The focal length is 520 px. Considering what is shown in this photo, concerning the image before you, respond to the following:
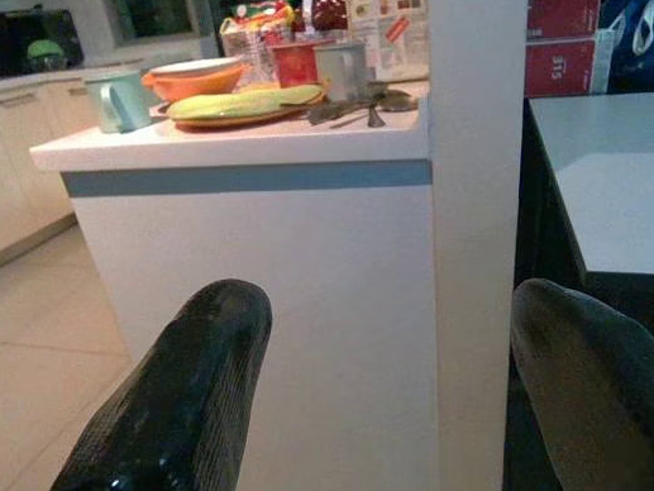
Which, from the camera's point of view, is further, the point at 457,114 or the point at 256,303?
the point at 457,114

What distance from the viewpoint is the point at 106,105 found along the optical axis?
30.14 inches

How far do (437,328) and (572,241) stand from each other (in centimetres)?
27.3

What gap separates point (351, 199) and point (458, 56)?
0.685 feet

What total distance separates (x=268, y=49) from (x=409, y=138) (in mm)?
570

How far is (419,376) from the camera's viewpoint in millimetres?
745

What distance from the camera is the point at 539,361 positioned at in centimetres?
9.1

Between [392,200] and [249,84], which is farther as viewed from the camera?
[249,84]

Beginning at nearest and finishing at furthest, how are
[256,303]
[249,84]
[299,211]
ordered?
[256,303]
[299,211]
[249,84]

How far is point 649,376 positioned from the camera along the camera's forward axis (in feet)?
0.21

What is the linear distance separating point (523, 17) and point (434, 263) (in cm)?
29.7

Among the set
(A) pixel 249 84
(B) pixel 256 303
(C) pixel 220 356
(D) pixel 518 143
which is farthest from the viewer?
(A) pixel 249 84

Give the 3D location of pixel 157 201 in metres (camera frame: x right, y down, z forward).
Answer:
(-0.240, -0.061, 0.736)

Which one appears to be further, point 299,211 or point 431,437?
point 431,437

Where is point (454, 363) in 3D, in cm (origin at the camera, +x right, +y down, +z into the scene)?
(18.2, 16.8, 71.4)

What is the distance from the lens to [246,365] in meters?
0.08

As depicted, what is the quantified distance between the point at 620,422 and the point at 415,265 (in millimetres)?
600

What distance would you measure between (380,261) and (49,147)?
507 mm

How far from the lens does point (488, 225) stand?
1.961 ft

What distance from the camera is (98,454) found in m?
0.06

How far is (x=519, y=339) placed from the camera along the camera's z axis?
0.10 m

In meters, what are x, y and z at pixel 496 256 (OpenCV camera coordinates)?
(0.206, 0.013, 0.614)

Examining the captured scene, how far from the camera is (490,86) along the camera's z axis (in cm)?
52.5
